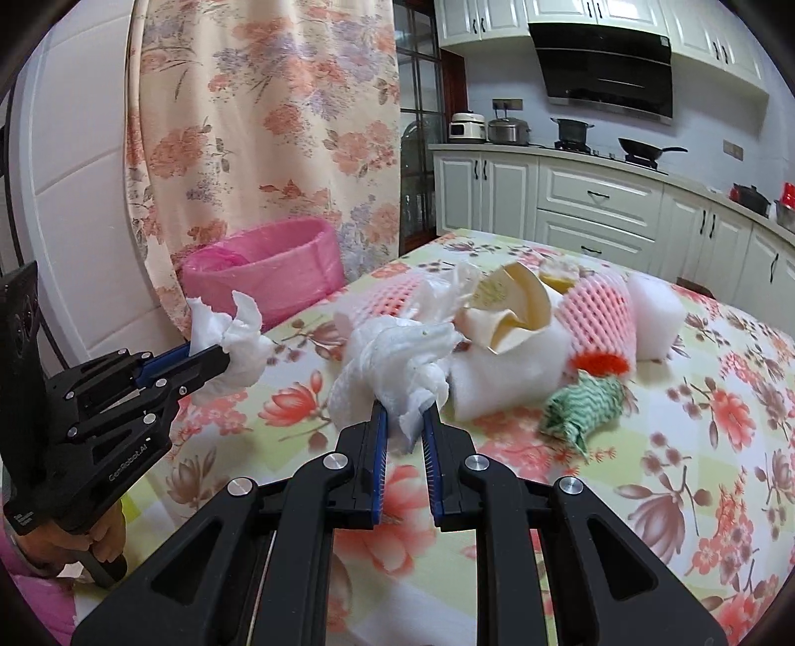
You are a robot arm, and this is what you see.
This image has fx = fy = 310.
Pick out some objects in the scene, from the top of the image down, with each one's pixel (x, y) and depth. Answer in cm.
white rice cooker: [464, 127]; 173.1 cm
black cooking pot: [571, 131]; 134.4 cm
pink trash bin: [288, 266]; 34.3 cm
white foam block: [660, 314]; 20.5 cm
white foam block: [483, 382]; 20.3 cm
green patterned cloth: [573, 412]; 16.7 cm

